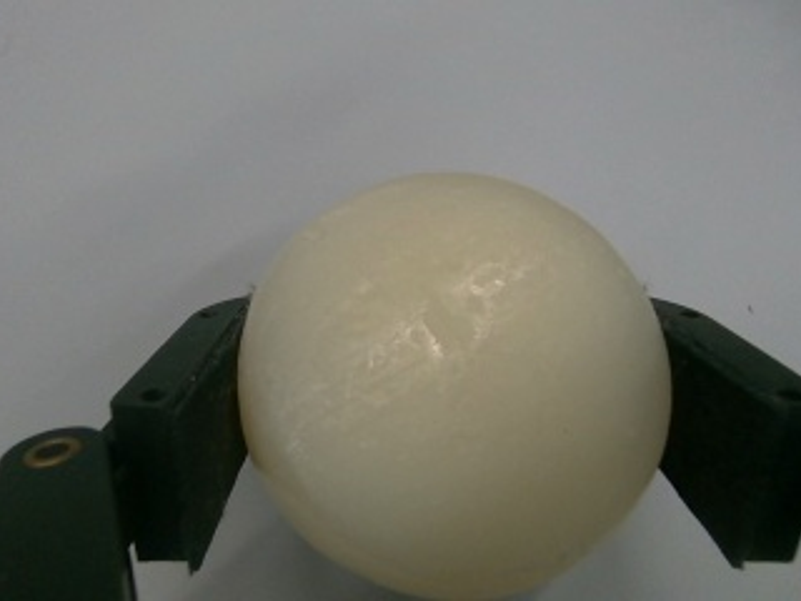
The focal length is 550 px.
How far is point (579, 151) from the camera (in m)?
0.153
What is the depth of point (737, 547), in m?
0.072
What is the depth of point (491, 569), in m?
0.067
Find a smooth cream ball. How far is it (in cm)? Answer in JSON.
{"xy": [454, 371], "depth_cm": 6.9}
